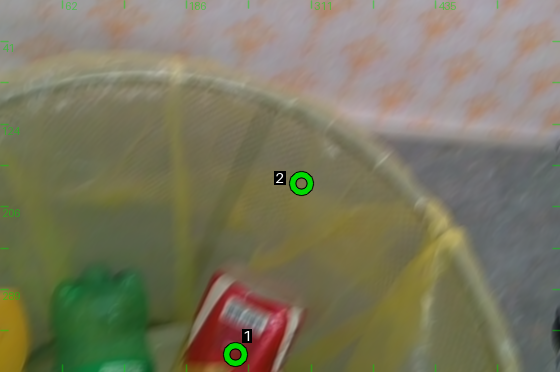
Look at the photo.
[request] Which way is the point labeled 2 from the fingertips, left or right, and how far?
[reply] Right by 0.8 centimetres.
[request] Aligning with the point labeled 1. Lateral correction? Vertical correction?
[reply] Left by 2.8 centimetres and down by 17.3 centimetres.
